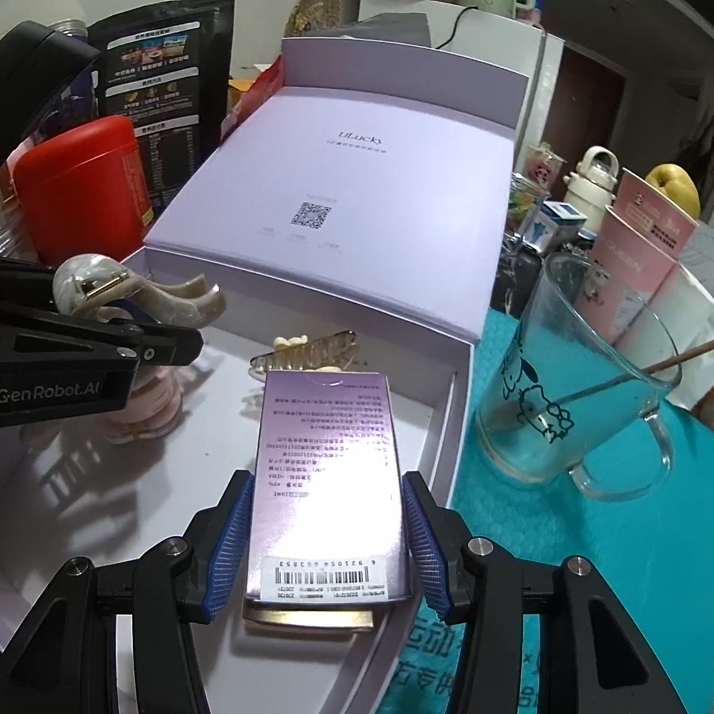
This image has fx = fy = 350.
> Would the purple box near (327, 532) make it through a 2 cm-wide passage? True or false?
False.
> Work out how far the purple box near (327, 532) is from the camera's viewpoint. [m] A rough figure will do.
0.10 m.
